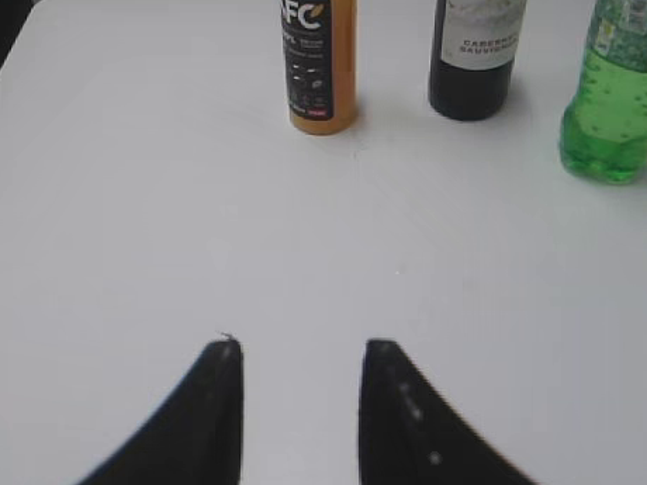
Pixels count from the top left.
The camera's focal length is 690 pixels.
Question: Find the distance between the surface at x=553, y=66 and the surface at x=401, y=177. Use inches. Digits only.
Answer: 7.4

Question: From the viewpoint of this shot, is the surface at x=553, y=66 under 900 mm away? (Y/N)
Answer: Y.

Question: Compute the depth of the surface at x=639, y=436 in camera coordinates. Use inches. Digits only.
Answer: 14.6

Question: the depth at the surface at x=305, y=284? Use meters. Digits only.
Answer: 0.436

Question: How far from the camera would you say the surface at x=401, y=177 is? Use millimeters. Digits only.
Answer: 498

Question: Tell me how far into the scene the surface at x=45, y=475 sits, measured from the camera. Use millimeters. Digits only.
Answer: 356

